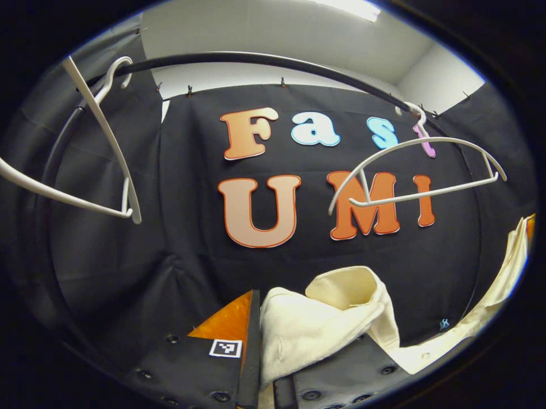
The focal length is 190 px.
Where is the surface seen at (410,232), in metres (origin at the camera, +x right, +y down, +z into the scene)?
(0.588, 0.128, 0.601)

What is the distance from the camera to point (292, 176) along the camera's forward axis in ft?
2.315

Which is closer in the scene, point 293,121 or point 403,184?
point 403,184

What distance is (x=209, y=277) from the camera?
0.677 m

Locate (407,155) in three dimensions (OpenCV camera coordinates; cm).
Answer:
(66.1, -27.3, 67.9)

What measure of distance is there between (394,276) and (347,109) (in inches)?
36.77

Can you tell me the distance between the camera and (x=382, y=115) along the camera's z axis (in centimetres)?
77.0

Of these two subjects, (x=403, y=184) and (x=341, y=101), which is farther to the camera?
(x=341, y=101)

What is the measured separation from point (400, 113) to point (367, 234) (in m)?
0.894

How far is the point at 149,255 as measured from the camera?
22.10 inches

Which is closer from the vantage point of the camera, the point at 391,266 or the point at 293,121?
the point at 391,266

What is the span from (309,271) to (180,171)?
0.732 meters

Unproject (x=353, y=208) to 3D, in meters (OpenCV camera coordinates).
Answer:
(0.309, 0.015, 0.650)

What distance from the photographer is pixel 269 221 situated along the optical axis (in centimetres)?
69.0

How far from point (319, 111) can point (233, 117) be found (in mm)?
433

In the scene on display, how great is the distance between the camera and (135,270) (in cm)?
46.6

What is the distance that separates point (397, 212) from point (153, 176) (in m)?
1.078

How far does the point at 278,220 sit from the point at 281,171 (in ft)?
0.729

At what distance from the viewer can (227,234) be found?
27.42 inches

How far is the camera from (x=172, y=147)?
2.473ft

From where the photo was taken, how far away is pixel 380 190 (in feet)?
2.131
